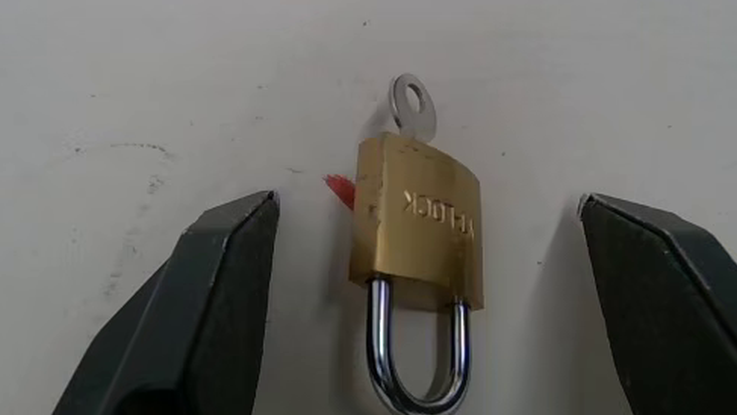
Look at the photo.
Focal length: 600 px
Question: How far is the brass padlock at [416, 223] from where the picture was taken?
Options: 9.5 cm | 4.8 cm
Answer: 9.5 cm

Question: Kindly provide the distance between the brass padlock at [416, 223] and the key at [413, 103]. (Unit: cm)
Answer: 2.6 cm

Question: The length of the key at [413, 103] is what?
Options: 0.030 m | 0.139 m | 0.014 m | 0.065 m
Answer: 0.014 m

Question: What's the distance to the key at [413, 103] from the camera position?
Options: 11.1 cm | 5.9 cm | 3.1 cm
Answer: 11.1 cm

